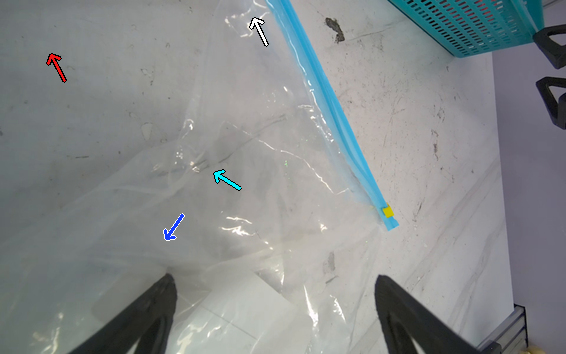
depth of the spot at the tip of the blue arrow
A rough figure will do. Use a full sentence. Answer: Measured from the camera, the spot at the tip of the blue arrow is 135 mm away.
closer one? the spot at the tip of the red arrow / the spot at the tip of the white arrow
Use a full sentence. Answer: Between the spot at the tip of the white arrow and the spot at the tip of the red arrow, the nearer to the camera turns out to be the spot at the tip of the red arrow.
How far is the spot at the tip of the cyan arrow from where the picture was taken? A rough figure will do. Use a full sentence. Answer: Seen from the camera, the spot at the tip of the cyan arrow lies at a depth of 153 mm.
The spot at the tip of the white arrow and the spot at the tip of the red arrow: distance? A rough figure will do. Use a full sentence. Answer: The spot at the tip of the white arrow and the spot at the tip of the red arrow are 143 mm apart.
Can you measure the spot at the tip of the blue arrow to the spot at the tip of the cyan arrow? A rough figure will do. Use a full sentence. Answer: distance from the spot at the tip of the blue arrow to the spot at the tip of the cyan arrow is roughly 53 mm
